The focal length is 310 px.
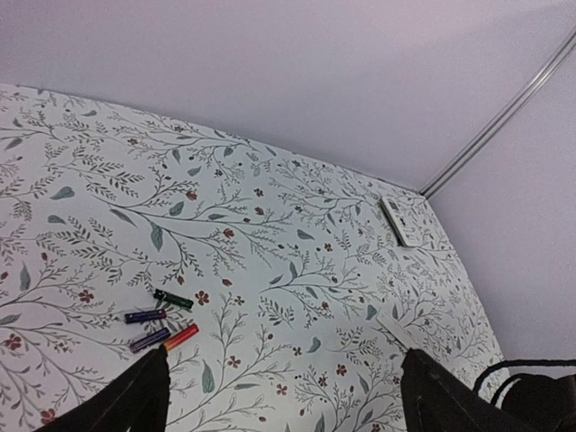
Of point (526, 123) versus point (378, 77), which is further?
point (526, 123)

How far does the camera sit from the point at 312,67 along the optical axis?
0.49 m

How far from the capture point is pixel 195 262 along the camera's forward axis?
0.35 meters

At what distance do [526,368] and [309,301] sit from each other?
66.4 cm

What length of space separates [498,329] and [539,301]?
5.49 inches

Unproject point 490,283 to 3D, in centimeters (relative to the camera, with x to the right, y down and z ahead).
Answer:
(56.2, 19.0, 72.0)

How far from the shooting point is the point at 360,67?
51.5cm

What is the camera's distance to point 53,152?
32.2cm

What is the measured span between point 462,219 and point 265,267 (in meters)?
0.69

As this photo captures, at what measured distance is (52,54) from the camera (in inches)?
13.04

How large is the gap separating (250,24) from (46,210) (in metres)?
0.38

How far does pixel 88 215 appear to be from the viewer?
1.005 ft

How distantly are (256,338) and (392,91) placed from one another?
529mm

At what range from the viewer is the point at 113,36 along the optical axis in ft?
1.16

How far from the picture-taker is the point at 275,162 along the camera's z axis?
568 millimetres

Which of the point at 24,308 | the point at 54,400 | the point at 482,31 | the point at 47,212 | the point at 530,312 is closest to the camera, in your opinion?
the point at 54,400

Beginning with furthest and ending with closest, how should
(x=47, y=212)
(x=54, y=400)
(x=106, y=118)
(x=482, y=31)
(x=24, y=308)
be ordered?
(x=482, y=31) > (x=106, y=118) > (x=47, y=212) > (x=24, y=308) > (x=54, y=400)

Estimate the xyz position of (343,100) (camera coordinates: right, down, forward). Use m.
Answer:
(0.109, -0.226, 0.570)

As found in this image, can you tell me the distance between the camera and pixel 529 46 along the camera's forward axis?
1.735 feet

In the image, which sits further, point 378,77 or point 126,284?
point 378,77

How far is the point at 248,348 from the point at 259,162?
1.079 ft

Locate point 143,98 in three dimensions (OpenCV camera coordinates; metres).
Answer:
(-0.241, -0.196, 0.452)

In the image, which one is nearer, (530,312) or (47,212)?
(47,212)
